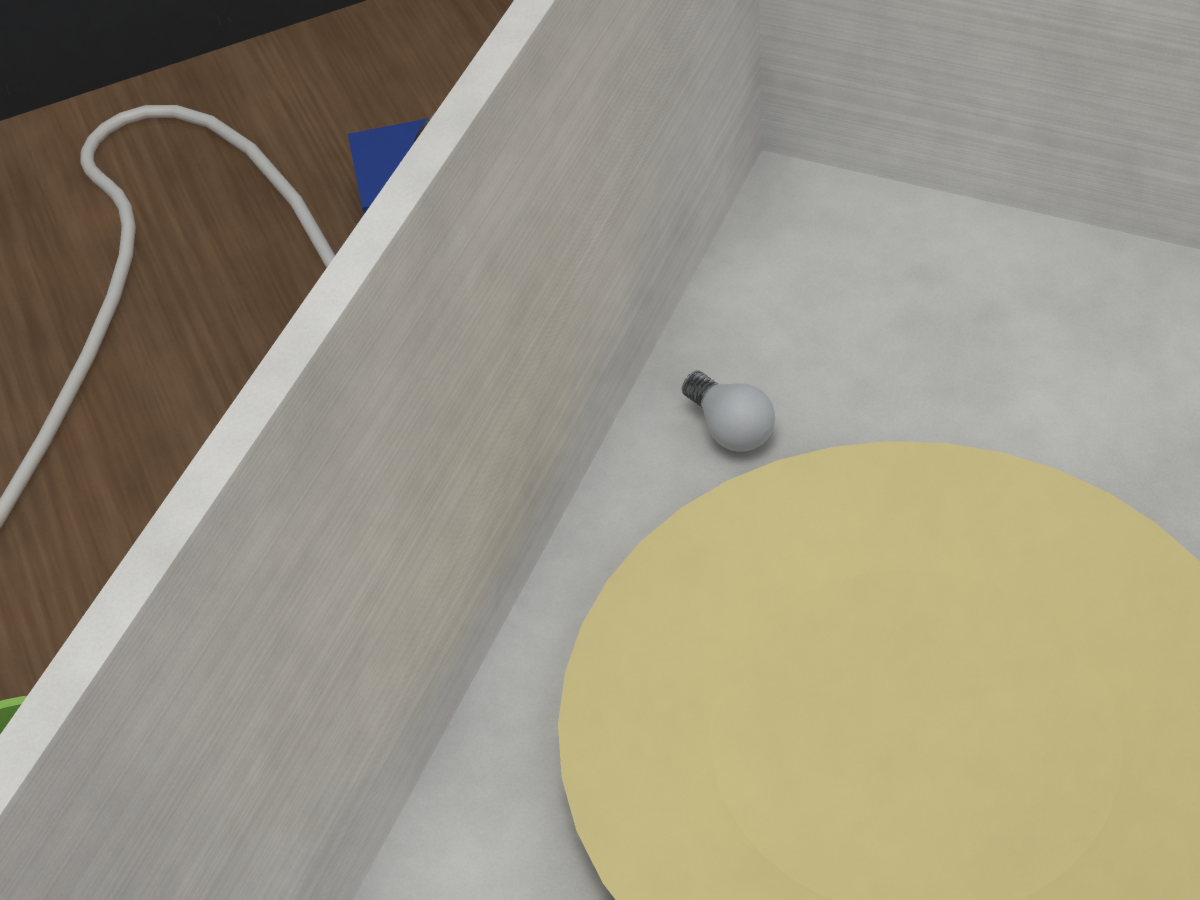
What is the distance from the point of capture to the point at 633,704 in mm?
723

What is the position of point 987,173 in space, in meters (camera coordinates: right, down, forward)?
(0.166, -0.119, 0.878)

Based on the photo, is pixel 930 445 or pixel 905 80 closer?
pixel 930 445

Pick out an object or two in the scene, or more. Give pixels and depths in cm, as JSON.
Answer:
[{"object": "plate", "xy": [892, 690], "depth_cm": 72.8}]

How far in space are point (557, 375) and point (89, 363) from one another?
0.233m

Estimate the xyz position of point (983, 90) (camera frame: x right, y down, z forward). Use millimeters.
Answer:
(159, -149, 846)

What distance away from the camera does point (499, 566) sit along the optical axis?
743 millimetres

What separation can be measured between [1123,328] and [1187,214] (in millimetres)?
59

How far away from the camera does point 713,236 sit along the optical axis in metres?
0.886

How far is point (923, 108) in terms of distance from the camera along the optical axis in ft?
2.840

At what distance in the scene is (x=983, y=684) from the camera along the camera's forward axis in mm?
726

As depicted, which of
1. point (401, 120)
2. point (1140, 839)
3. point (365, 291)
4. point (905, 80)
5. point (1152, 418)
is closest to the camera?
point (365, 291)

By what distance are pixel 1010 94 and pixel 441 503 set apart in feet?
1.055

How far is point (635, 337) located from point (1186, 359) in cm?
22.2

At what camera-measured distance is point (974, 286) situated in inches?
33.76

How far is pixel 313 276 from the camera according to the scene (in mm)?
895

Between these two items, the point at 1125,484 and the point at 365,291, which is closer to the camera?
the point at 365,291

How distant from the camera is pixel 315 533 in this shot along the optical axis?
59.1cm
